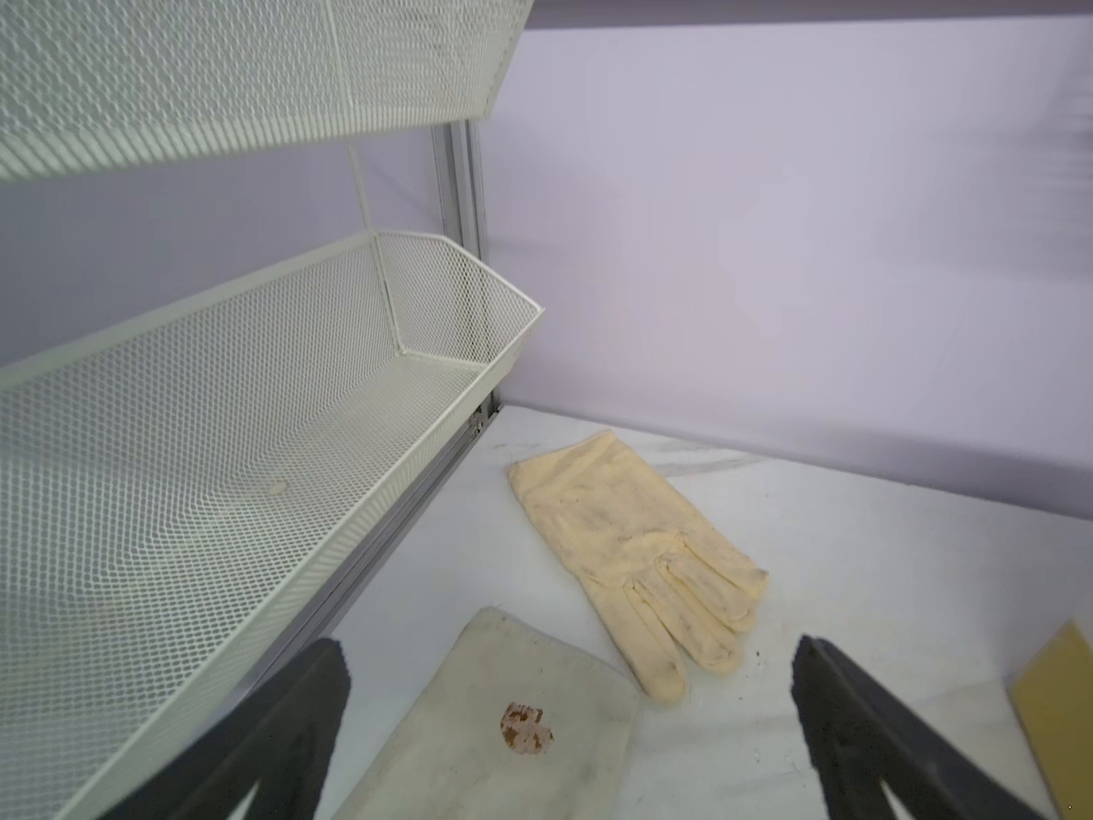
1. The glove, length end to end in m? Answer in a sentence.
Measured end to end, the glove is approximately 0.246 m.
